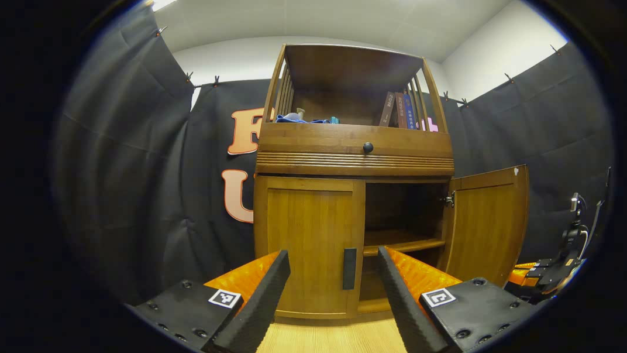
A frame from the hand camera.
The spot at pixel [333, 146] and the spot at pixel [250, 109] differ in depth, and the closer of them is the spot at pixel [333, 146].
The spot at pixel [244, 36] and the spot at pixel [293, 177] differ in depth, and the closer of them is the spot at pixel [293, 177].
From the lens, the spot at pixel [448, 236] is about 42.3 centimetres away.
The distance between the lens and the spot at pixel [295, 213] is 46.4 centimetres.
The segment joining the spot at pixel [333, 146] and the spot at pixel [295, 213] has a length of 21.6 centimetres.
